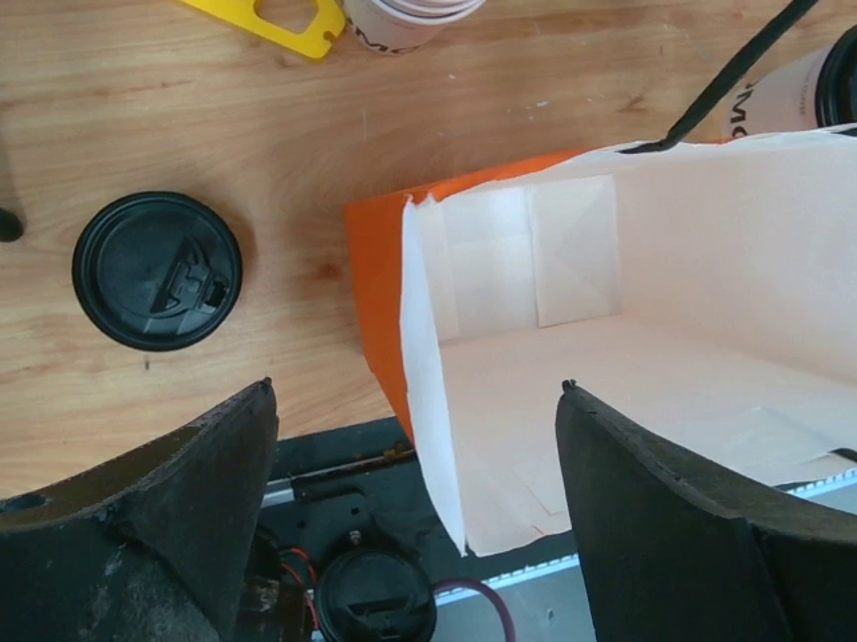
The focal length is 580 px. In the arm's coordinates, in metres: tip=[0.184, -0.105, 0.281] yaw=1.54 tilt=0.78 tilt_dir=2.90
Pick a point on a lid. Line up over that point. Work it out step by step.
Lid: pixel (157, 260)
Spot straight below the gripper: (406, 382)
Error right in the picture ≈ -0.110 m
Error up in the picture ≈ 0.029 m
Picture right, in the arm's axes = (cos(yaw), sin(yaw)) = (cos(1.54), sin(1.54)) = (0.031, 1.000)
Picture up, in the arm's axes = (-sin(yaw), cos(yaw)) = (-1.000, 0.031)
Move = error right × picture right + error up × picture up = -0.110 × (0.031, 1.000) + 0.029 × (-1.000, 0.031) = (-0.032, -0.109) m
Goal = tip + move = (0.184, -0.105) + (-0.032, -0.109) = (0.152, -0.214) m
Length of the move = √((-0.032)² + (-0.109)²) = 0.114 m
Lined up to begin with (within 0.02 m)? 0.114 ≥ 0.02, so no
